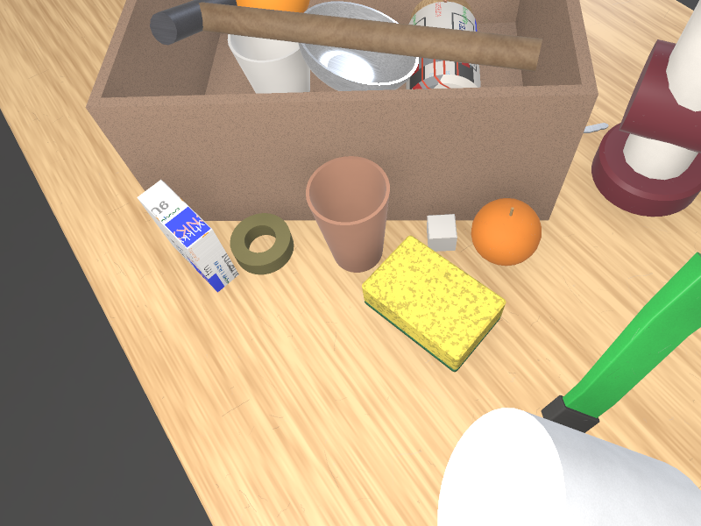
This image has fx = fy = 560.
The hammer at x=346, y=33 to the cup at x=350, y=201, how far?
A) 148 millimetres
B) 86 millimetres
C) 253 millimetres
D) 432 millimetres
A
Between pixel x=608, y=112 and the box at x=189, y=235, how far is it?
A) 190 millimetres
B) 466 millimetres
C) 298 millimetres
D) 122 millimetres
B
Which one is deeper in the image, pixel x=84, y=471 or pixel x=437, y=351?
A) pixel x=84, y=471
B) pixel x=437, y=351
A
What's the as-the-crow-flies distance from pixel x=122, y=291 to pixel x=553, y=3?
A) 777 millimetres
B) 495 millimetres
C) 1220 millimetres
B
